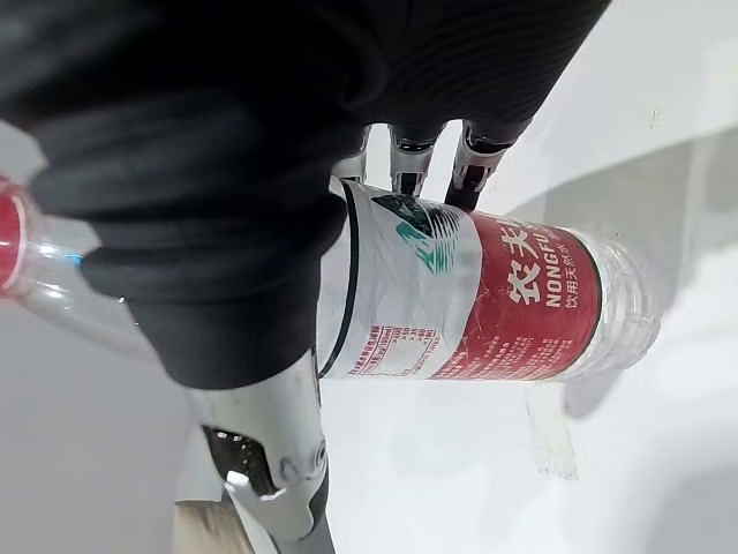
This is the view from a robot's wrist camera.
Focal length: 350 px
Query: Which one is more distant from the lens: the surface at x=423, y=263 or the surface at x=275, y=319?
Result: the surface at x=423, y=263
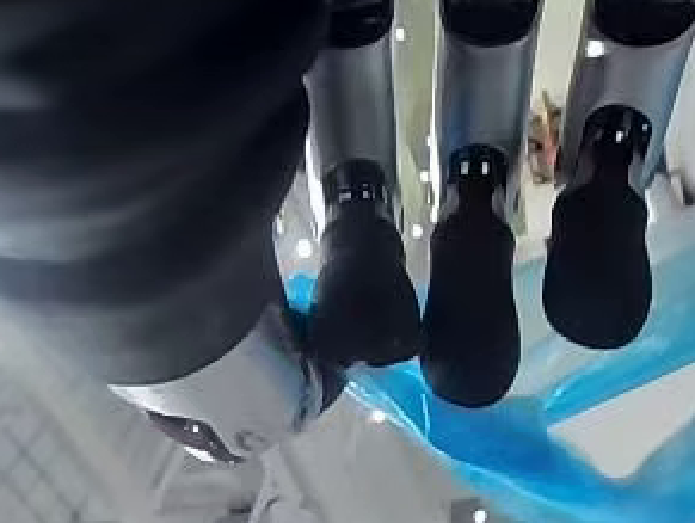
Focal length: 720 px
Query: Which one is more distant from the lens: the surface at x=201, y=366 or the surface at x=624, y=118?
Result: the surface at x=624, y=118
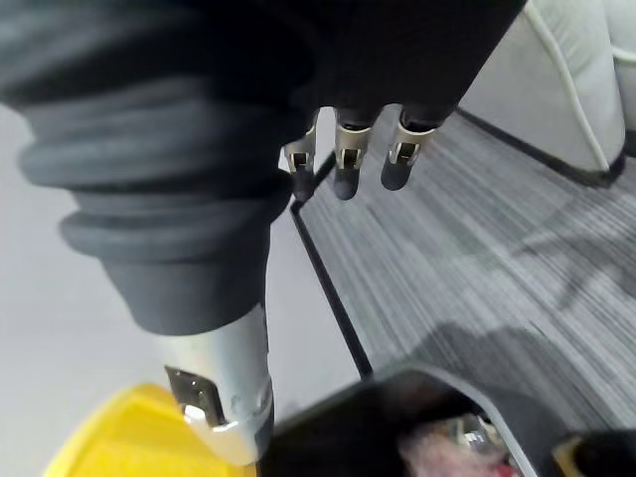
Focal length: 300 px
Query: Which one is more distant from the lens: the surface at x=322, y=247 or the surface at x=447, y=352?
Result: the surface at x=322, y=247
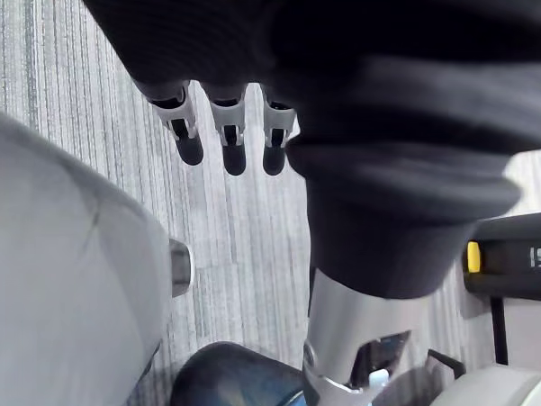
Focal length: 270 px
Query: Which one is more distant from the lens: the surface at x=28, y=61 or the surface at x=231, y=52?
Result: the surface at x=28, y=61
